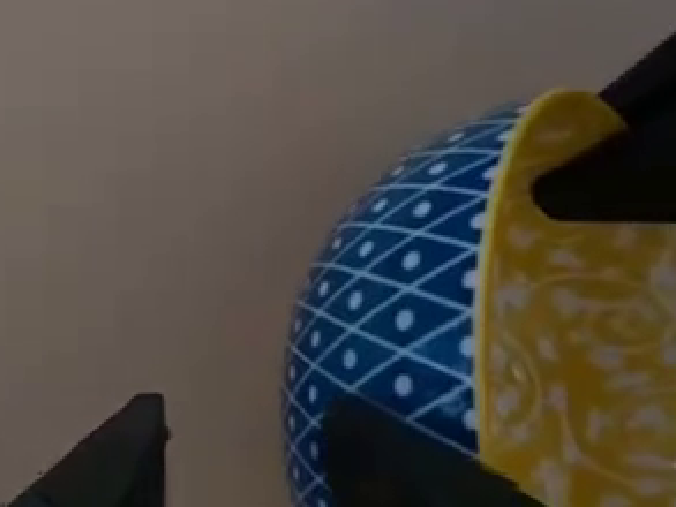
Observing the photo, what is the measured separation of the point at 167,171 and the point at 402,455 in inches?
5.16

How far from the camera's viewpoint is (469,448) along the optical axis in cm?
10.2

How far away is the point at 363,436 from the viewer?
0.094 m

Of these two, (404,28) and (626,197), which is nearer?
(626,197)

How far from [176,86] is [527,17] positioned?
11.2 centimetres

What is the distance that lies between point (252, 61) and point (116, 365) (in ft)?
0.305

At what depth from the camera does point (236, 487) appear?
0.188 metres

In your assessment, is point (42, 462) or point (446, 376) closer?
point (446, 376)

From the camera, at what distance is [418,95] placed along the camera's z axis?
0.229 metres

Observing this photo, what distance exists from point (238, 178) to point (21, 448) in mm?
91

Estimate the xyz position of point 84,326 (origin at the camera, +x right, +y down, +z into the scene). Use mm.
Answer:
(-65, 18, 183)

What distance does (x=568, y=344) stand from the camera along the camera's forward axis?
0.186 metres

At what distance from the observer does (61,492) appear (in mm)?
68

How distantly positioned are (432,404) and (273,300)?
0.101m

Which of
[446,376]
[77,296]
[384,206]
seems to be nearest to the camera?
[446,376]

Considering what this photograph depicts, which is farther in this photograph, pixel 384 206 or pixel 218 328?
pixel 218 328

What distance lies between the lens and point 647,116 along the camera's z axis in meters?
0.165

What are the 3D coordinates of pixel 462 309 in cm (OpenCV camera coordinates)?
(1.7, 0.8, 11.1)

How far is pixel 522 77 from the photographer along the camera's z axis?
242 millimetres

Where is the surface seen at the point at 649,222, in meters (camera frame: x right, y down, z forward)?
(0.062, -0.006, 0.167)

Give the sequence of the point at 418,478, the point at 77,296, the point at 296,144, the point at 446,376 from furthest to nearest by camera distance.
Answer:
the point at 296,144, the point at 77,296, the point at 446,376, the point at 418,478

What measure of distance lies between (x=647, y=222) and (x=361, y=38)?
9.9cm

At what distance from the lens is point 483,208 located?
0.391ft
